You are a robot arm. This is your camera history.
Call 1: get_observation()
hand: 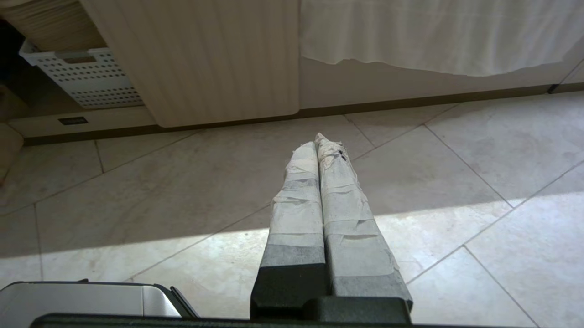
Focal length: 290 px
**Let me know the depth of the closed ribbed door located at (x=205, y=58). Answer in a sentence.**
The depth of the closed ribbed door located at (x=205, y=58) is 0.691 m.

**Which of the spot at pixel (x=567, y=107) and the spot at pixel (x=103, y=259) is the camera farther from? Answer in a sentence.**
Comparing the spot at pixel (x=567, y=107) with the spot at pixel (x=103, y=259), the object at greater depth is the spot at pixel (x=567, y=107).

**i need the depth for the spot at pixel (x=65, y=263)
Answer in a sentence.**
From where the picture was taken, the spot at pixel (x=65, y=263) is about 0.720 m away.

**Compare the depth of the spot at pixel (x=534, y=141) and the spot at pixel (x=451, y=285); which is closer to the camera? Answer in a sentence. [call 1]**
Weighing the spot at pixel (x=534, y=141) against the spot at pixel (x=451, y=285) for camera distance, the nearer is the spot at pixel (x=451, y=285).

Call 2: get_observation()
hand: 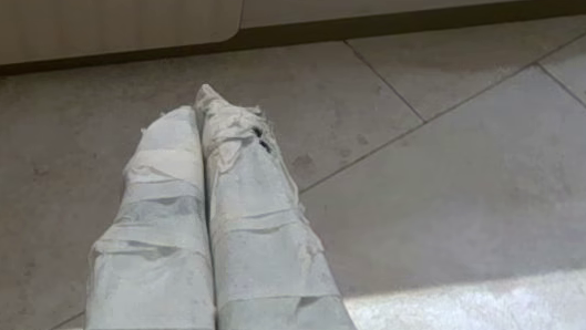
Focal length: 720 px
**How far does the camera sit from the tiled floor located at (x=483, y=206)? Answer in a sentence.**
The tiled floor located at (x=483, y=206) appears at a camera distance of 0.869 m.

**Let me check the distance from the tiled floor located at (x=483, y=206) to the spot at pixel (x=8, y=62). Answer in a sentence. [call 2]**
The real-world distance between the tiled floor located at (x=483, y=206) and the spot at pixel (x=8, y=62) is approximately 0.581 m.

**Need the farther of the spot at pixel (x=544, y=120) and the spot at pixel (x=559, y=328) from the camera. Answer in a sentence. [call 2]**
For the spot at pixel (x=544, y=120) versus the spot at pixel (x=559, y=328), the deeper object is the spot at pixel (x=544, y=120).

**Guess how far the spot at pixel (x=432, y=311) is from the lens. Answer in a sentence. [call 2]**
The spot at pixel (x=432, y=311) appears at a camera distance of 0.790 m.

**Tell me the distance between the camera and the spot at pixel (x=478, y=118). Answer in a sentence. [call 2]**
The spot at pixel (x=478, y=118) lies at roughly 0.935 m from the camera.

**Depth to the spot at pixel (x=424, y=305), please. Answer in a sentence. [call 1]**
In camera coordinates, the spot at pixel (x=424, y=305) has a depth of 0.648 m.

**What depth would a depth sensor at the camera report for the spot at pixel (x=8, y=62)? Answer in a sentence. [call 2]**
The spot at pixel (x=8, y=62) has a depth from the camera of 0.824 m.

